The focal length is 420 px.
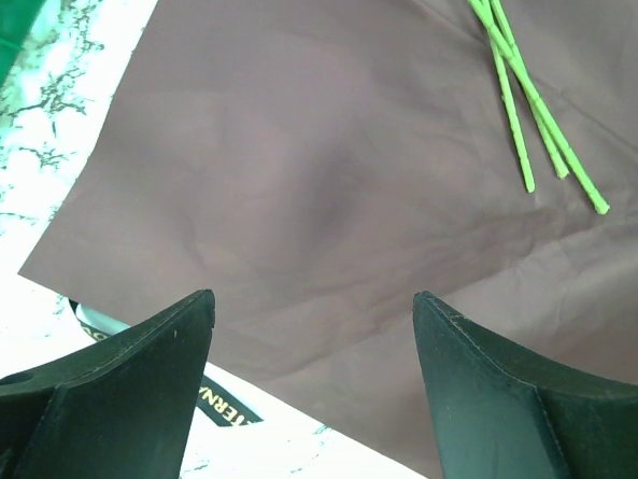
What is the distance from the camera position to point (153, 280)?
291 mm

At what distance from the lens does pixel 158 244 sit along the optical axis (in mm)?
287

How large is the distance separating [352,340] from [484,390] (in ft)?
0.727

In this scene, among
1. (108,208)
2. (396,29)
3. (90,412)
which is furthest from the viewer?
(108,208)

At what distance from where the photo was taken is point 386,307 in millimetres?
294

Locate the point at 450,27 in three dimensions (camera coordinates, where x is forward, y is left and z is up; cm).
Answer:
(26.1, -8.2, 13.2)

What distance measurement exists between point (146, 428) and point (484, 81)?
26.8 cm

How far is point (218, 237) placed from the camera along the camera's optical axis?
0.936ft

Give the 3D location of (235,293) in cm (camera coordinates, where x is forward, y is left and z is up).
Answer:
(29.2, 5.8, -3.7)

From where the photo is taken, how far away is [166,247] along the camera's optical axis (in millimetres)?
287

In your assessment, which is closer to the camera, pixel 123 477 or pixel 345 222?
pixel 123 477

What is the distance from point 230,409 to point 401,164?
0.703 ft

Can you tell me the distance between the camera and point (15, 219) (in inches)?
11.20

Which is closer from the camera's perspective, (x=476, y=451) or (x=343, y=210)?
(x=476, y=451)

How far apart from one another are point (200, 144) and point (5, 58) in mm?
122

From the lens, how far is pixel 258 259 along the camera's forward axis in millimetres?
288

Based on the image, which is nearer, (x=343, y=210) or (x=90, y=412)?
(x=90, y=412)

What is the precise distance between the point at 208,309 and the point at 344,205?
155 millimetres

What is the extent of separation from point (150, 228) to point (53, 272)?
0.248 ft

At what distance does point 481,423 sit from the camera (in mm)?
84

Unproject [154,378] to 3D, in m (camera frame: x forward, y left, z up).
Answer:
(0.100, 0.039, -0.033)

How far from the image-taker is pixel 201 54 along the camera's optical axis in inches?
10.40

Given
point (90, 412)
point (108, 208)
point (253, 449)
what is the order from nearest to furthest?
point (90, 412), point (108, 208), point (253, 449)
